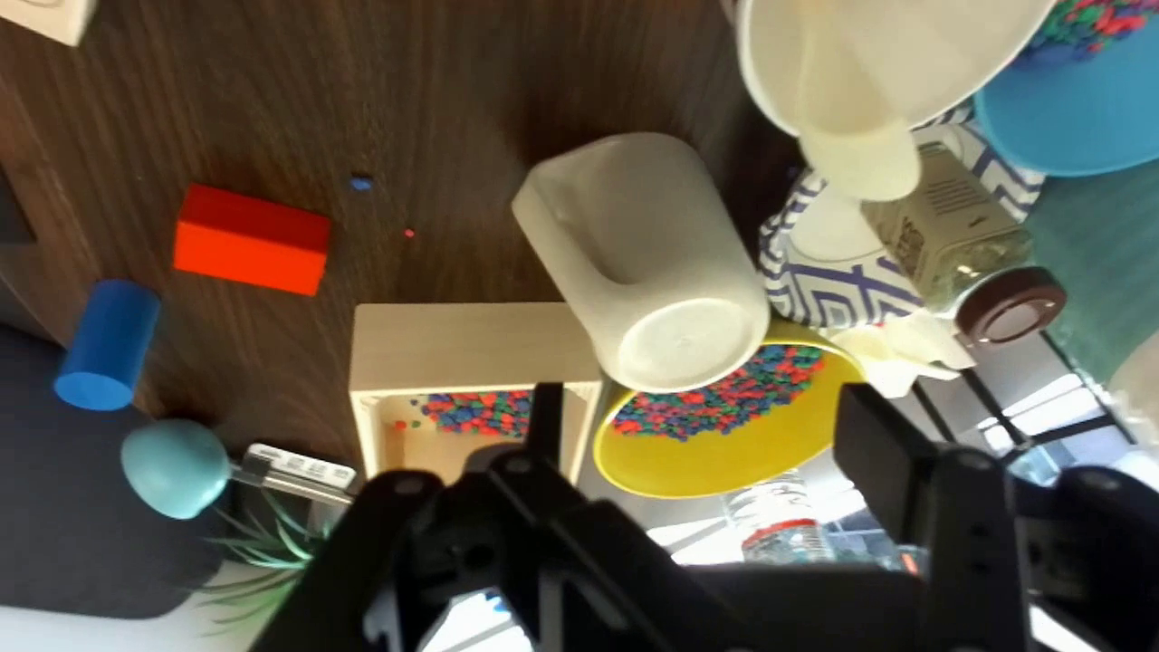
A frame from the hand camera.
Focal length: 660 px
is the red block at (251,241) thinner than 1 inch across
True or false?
false
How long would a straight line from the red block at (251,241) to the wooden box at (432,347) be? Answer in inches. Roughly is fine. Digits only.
4
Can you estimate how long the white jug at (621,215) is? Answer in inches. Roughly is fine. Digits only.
5
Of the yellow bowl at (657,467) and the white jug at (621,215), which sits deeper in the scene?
yellow bowl
